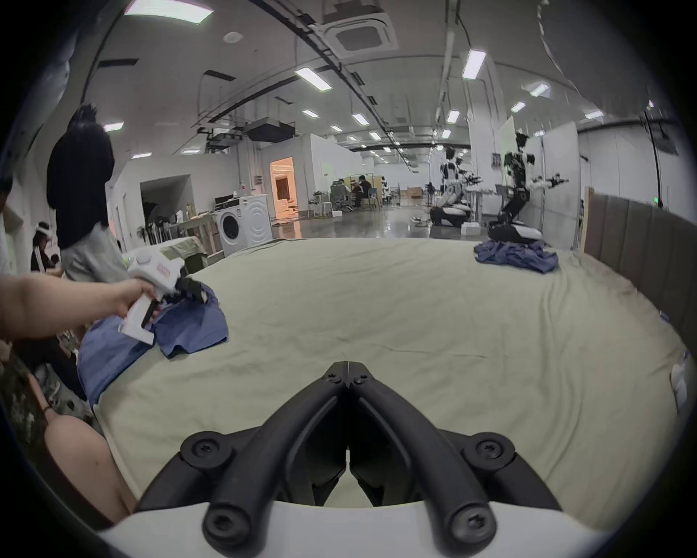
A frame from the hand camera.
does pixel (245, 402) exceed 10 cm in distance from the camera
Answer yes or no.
Yes.

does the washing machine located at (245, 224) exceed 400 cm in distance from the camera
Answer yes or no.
No.

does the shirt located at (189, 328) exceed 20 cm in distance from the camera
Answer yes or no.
Yes.

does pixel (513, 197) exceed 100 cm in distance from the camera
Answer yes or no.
Yes.

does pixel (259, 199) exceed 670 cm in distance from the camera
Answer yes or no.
No.

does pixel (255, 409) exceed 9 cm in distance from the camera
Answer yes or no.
Yes.

